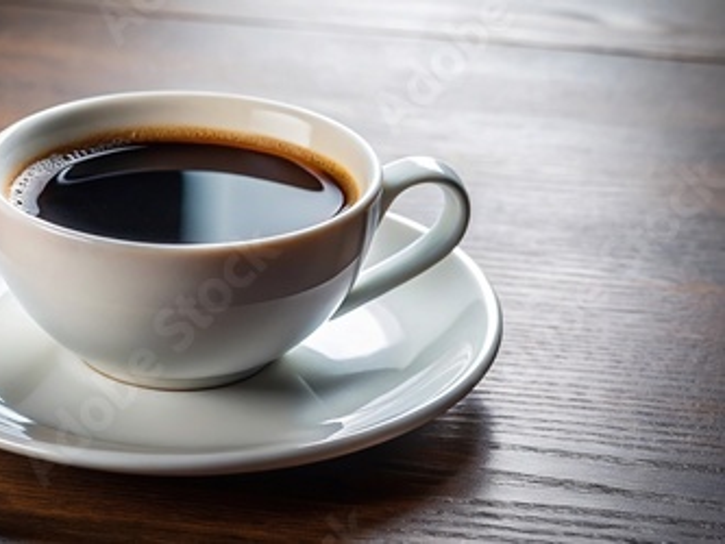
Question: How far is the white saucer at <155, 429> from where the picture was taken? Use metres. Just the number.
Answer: 0.500

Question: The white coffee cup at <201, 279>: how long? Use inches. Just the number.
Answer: 4.2

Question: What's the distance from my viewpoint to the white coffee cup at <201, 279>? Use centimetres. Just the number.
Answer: 48.8

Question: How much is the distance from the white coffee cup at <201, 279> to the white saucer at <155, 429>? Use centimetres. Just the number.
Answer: 3.8

